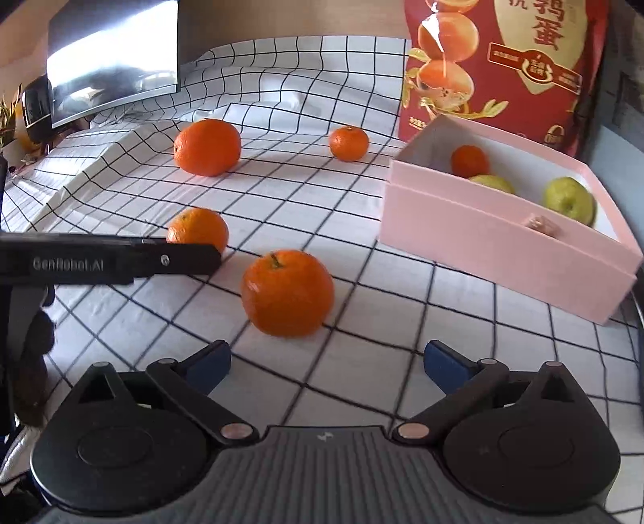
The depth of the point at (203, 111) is 18.9 in.
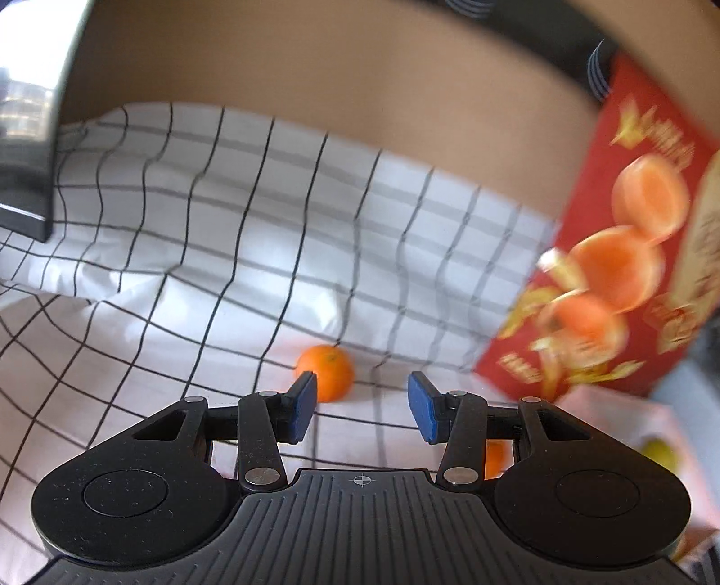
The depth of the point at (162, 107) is 8.9 in.
